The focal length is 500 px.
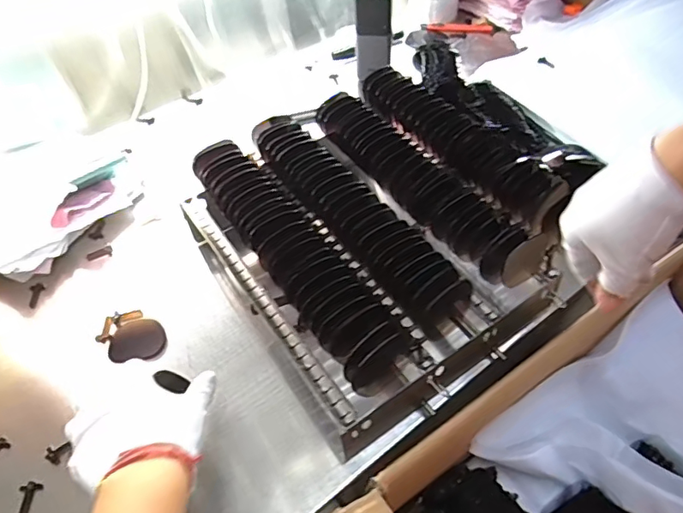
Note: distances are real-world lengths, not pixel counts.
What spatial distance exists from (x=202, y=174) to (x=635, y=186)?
1.260ft

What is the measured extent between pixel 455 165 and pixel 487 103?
25.3 cm

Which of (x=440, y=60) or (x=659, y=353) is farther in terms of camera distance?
(x=440, y=60)

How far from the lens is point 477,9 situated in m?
0.91

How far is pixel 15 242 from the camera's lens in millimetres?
568

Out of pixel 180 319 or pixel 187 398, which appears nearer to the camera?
pixel 187 398

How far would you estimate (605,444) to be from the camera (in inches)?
18.97

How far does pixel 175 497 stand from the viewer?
0.30 metres

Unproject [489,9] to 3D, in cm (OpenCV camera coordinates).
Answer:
(26.5, -43.9, 88.6)

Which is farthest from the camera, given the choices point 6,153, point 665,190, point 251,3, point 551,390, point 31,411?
point 251,3

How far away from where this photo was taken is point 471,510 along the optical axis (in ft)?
1.52

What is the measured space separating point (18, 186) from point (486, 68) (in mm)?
692

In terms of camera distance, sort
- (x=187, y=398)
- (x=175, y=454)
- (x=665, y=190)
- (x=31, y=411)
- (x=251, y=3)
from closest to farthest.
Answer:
(x=665, y=190) < (x=175, y=454) < (x=187, y=398) < (x=31, y=411) < (x=251, y=3)

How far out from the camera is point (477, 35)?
0.87 m

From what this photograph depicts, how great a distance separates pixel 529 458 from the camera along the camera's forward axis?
498 mm

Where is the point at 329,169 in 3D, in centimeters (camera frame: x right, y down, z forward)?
(-1.1, -8.6, 49.7)

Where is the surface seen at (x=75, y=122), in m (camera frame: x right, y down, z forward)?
(-0.390, -0.198, 0.761)

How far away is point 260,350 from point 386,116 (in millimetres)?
286

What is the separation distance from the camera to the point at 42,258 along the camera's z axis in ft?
1.81

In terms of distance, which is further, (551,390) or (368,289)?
(551,390)

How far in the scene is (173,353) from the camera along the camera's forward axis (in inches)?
19.15

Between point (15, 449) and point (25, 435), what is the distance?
12mm

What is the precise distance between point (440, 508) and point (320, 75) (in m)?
0.64
